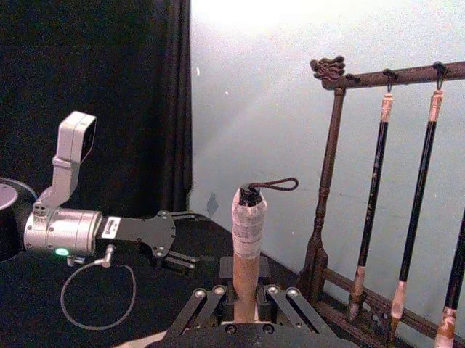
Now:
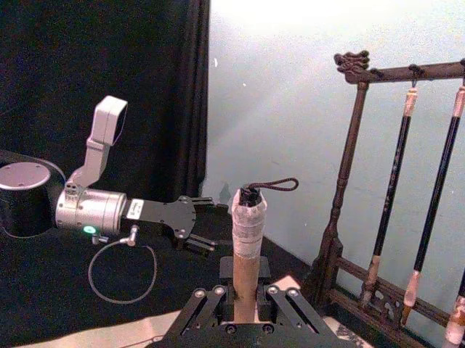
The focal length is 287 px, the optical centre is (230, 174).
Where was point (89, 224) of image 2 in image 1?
[60, 246]
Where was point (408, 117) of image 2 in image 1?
[385, 123]
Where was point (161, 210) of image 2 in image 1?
[139, 227]
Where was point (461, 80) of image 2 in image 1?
[435, 84]
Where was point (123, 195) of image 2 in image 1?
[97, 213]
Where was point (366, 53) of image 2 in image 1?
[341, 58]
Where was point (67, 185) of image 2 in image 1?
[35, 206]
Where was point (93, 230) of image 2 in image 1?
[66, 253]
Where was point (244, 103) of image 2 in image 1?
[227, 111]
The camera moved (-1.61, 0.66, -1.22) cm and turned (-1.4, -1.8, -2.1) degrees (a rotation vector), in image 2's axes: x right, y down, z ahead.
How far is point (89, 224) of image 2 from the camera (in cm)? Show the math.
Match in image 1: (60, 246)
Lens distortion: small
With the camera's turn undone = (60, 246) rotated by (1.4, 1.8, 2.1) degrees = (71, 231)
Shift in x = 71 - 89 = -18 px
Pixels from centre = 71 - 230 = -159 px
Depth = (focal length * move right - pixels from centre * move ahead) / shift = (287 * (-1.61) - (-159) * (-1.22)) / (-18) = (-462.07 - 193.98) / (-18) = -656.05 / (-18) = 36.4 cm
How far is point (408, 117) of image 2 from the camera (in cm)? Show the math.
Match in image 1: (385, 123)
Lens distortion: small
With the camera's turn undone = (385, 123) rotated by (1.4, 1.8, 2.1) degrees = (400, 121)
Shift in x = 400 - 408 = -8 px, too small to triangulate
Depth ~ 28.8 cm
